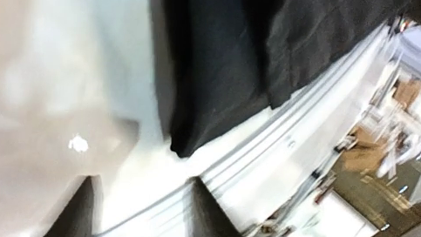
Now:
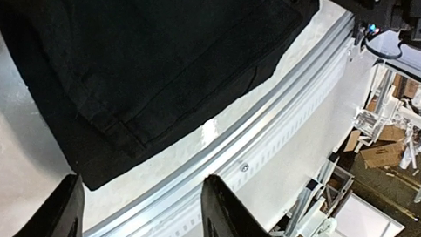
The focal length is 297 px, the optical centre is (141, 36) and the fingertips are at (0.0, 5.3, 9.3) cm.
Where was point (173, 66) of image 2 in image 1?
out of view
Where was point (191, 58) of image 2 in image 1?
out of view
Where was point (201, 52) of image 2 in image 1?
out of view
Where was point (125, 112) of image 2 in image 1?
[298, 37]
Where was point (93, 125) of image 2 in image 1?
[266, 50]
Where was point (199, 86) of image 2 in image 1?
[357, 21]
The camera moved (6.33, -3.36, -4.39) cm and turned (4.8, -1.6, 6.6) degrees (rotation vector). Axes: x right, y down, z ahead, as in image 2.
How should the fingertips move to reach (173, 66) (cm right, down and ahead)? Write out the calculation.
Match in image 1: out of view, so can't triangulate
Depth by eye ≈ 13.7 cm
Right of the camera = (x - centre x) * depth / focal length = (173 - 141) * 13.7 / 297 = 1.5 cm
Down from the camera = (y - centre y) * depth / focal length = (66 - 36) * 13.7 / 297 = 1.4 cm
Offset = (right, down, depth) - fingertips = (1.5, 1.4, 13.7) - (0.0, 5.3, 9.3) = (1.5, -3.9, 4.4) cm
Between the fingers? no
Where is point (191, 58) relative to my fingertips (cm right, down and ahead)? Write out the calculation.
Match in image 1: out of view, so can't triangulate
Depth by eye ≈ 13.8 cm
Right of the camera = (x - centre x) * depth / focal length = (191 - 141) * 13.8 / 297 = 2.3 cm
Down from the camera = (y - centre y) * depth / focal length = (58 - 36) * 13.8 / 297 = 1.0 cm
Offset = (right, down, depth) - fingertips = (2.3, 1.0, 13.8) - (0.0, 5.3, 9.3) = (2.3, -4.3, 4.5) cm
Between the fingers? no
